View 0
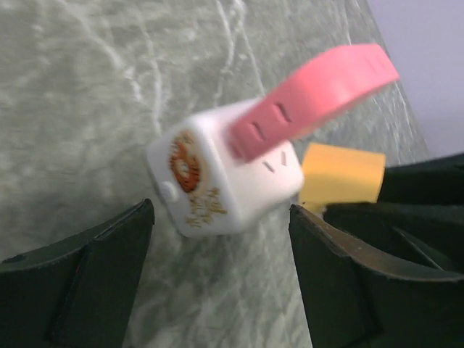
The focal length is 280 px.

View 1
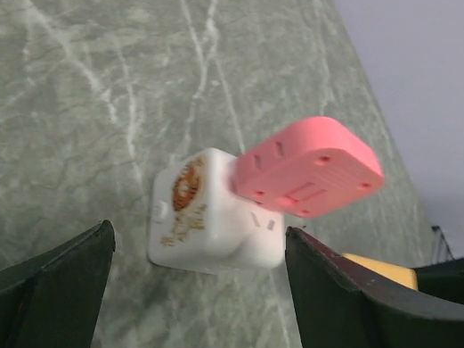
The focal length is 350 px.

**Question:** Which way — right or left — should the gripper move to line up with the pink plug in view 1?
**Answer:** Right.

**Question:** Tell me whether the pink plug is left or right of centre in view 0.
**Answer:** Right.

